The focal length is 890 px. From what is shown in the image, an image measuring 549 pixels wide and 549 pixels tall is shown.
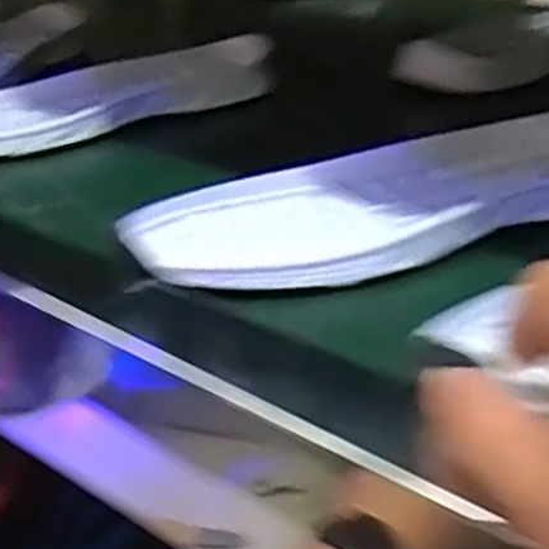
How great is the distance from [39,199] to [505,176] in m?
0.25

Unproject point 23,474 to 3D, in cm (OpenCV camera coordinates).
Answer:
(-20.4, 16.3, 71.3)

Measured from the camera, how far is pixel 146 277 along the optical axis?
39.0 centimetres

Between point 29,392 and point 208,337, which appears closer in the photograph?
point 208,337

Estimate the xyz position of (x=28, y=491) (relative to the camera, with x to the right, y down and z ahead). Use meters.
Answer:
(-0.200, 0.176, 0.714)

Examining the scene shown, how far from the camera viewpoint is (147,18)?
4.812 feet

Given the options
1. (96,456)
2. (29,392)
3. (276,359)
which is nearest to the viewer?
(276,359)

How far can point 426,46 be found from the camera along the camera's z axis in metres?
0.65

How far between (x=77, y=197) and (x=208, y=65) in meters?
0.18

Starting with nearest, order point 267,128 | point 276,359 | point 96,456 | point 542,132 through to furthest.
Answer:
point 276,359
point 542,132
point 267,128
point 96,456

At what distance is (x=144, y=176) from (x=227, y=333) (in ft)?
0.68

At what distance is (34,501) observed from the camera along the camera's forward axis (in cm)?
71.6

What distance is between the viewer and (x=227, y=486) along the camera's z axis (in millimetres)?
813

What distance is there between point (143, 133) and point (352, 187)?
0.17 m

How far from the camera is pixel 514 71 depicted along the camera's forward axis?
65.2cm

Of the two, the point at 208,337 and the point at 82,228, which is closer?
the point at 208,337

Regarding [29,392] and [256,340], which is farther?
[29,392]

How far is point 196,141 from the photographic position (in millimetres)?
583

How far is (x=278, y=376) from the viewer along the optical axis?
313mm

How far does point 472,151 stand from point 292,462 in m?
0.52

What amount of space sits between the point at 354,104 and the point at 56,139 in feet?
0.69

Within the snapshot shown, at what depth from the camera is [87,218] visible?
468mm

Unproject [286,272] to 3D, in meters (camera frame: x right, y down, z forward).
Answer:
(0.005, -0.001, 0.386)
